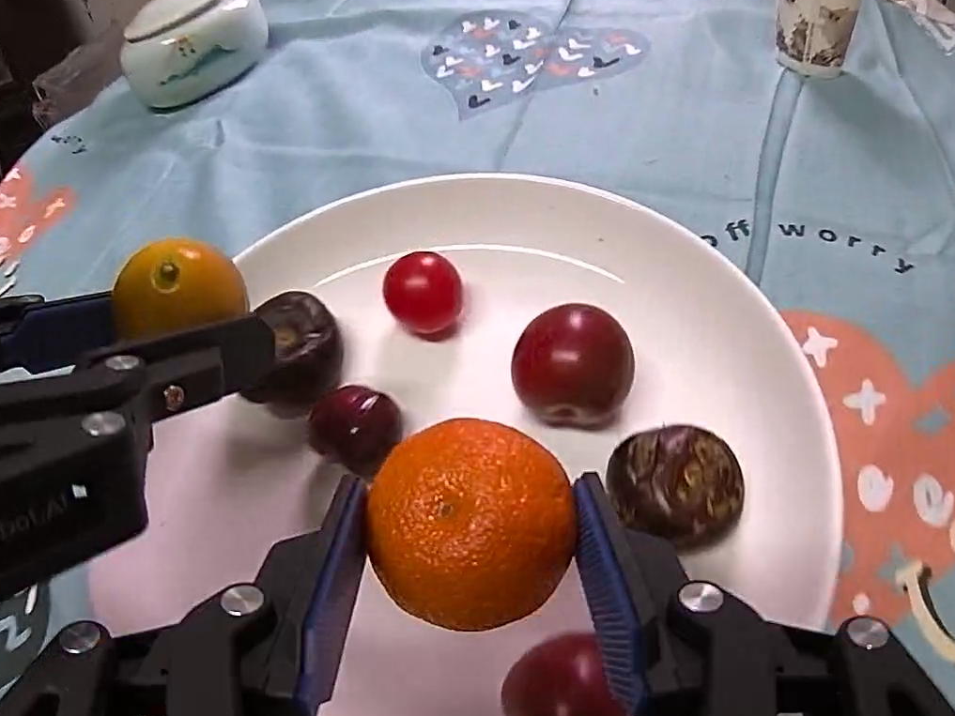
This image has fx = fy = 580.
<question>If the cherry tomato located at (423, 292) is handed over to where the red plum sits, which way does it travel in the image, right or left?
(1) right
(2) left</question>
<answer>(1)</answer>
<question>Where would the plate located at (670, 238) land, top or bottom, once the image is given a quarter-turn counterclockwise?
(1) bottom
(2) top</question>
<answer>(2)</answer>
<question>If the red plum rolls and bumps the cherry tomato located at (423, 292), does the cherry tomato located at (423, 292) get pushed left or right as the camera sees it?
(1) left
(2) right</question>
<answer>(1)</answer>
